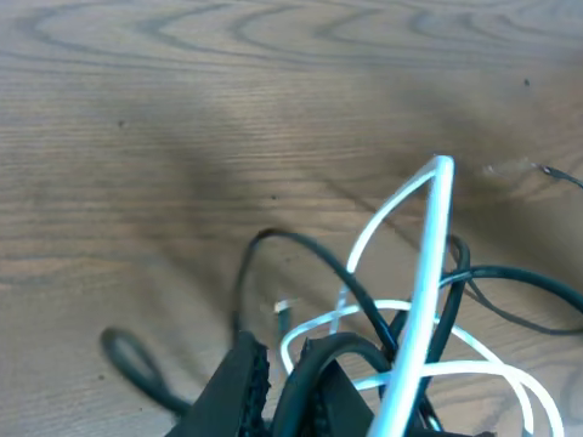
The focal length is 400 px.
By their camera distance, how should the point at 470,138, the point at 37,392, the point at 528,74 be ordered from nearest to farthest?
the point at 37,392
the point at 470,138
the point at 528,74

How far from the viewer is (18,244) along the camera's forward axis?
11.52 inches

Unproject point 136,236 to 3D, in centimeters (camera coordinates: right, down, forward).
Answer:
(-12.7, 1.4, 32.0)

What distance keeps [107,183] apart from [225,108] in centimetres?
13.4

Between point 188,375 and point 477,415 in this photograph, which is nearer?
point 188,375

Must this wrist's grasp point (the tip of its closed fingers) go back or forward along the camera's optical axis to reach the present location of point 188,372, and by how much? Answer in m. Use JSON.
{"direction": "forward", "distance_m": 0.201}

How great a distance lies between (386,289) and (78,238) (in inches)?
10.61

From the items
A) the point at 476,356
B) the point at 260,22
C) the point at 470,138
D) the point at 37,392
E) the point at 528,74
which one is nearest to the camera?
the point at 37,392

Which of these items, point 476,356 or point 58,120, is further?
point 476,356

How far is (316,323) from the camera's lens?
339 millimetres

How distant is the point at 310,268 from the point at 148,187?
0.519 ft

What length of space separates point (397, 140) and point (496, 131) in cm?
14.5

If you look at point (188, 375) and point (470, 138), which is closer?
point (188, 375)

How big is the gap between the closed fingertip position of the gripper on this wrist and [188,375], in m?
0.230

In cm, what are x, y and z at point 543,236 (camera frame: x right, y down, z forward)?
(28.5, 2.0, 45.0)

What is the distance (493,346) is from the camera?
380 mm

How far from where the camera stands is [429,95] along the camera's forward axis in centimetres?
47.8

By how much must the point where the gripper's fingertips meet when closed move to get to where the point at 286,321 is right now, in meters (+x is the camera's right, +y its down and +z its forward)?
(-0.002, 0.052, 0.236)

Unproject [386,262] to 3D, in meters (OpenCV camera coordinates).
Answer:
(0.091, 0.042, 0.379)

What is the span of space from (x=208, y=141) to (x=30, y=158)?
14.8 cm

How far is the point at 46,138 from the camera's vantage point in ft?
1.071

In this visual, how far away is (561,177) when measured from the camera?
492mm

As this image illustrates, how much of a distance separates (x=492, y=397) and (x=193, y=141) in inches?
14.26

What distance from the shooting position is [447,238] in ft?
1.345

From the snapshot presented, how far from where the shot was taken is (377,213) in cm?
39.1

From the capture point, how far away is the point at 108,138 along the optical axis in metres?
0.342

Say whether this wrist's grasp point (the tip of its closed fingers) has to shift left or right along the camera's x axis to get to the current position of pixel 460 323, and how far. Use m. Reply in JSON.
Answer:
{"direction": "right", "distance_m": 0.165}
